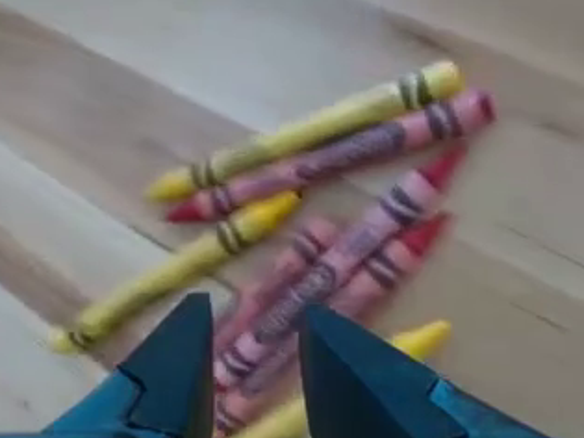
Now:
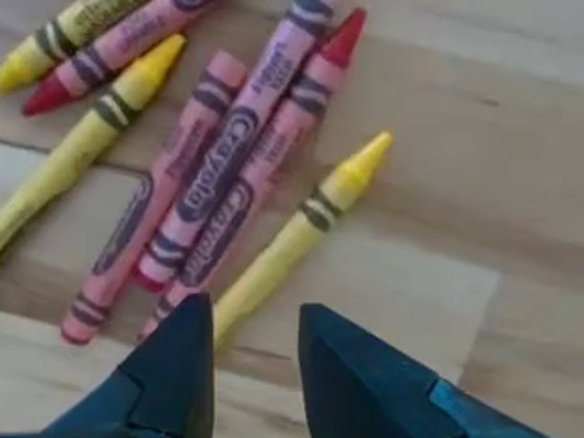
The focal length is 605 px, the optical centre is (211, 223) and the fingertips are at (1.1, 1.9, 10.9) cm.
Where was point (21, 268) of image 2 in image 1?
[125, 336]
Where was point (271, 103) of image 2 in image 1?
[350, 266]
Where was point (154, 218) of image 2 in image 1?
[233, 331]
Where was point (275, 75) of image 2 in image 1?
[358, 245]
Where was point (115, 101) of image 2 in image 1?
[231, 229]
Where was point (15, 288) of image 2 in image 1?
[116, 351]
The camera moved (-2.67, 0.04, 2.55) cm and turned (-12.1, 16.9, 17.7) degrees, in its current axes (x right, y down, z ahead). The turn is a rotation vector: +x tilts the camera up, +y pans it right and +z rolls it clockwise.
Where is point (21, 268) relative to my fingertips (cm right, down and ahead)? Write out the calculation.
Match in image 1: (125, 336)
Lens distortion: small
Without the rotation = (125, 336) rotated by (12.1, -16.9, -17.7) degrees = (-42, 263)
Shift in x = -42 − 21 = -63 px
Pixels from centre = -42 − 211 = -253 px
Depth = (focal length × move right − pixels from centre × move ahead) / shift = (605 × (-2.67) − (-253) × 2.55) / (-63) = (-1615.35 − (-645.15)) / (-63) = -970.2 / (-63) = 15.4 cm
Right of the camera = (x − centre x) × depth / focal length = (21 − 211) × 15.4 / 605 = -4.8 cm
Down from the camera = (y − centre y) × depth / focal length = (268 − 223) × 15.4 / 605 = 1.1 cm
From the fingertips = (right, down, depth) − fingertips = (-4.8, 1.1, 15.4) − (1.1, 1.9, 10.9) = (-5.9, -0.8, 4.5) cm
Between the fingers? no
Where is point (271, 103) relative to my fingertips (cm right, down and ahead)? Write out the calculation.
Match in image 1: (350, 266)
Lens distortion: small
Without the rotation = (350, 266) rotated by (12.1, -16.9, -17.7) degrees = (158, 123)
Shift in x = 158 − 271 = -113 px
Pixels from centre = 158 − 211 = -53 px
Depth = (focal length × move right − pixels from centre × move ahead) / shift = (605 × (-2.67) − (-53) × 2.55) / (-113) = (-1615.35 − (-135.15)) / (-113) = -1480.2 / (-113) = 13.1 cm
Right of the camera = (x − centre x) × depth / focal length = (271 − 211) × 13.1 / 605 = 1.3 cm
Down from the camera = (y − centre y) × depth / focal length = (103 − 223) × 13.1 / 605 = -2.6 cm
From the fingertips = (right, down, depth) − fingertips = (1.3, -2.6, 13.1) − (1.1, 1.9, 10.9) = (0.2, -4.5, 2.2) cm
Between the fingers? no
